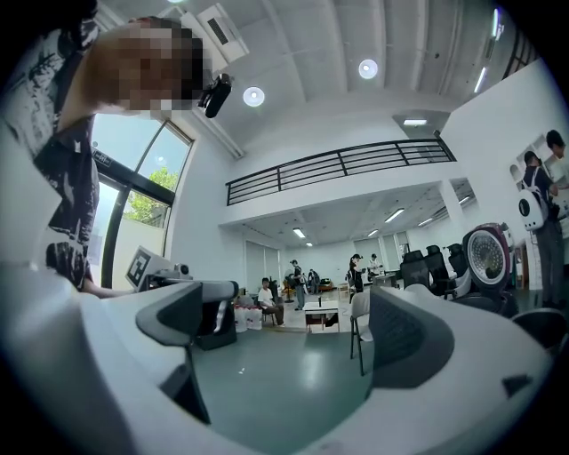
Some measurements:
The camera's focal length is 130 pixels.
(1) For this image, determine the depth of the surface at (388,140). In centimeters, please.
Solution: I'd estimate 271.5 centimeters.
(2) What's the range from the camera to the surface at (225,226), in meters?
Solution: It's roughly 3.470 meters from the lens.
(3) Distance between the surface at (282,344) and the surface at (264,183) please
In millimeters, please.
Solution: It's about 3475 millimeters.
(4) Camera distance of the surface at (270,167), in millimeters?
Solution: 3488 millimeters.
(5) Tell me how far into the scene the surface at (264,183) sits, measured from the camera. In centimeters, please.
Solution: Estimated at 340.8 centimeters.
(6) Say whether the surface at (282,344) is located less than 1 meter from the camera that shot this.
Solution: No.
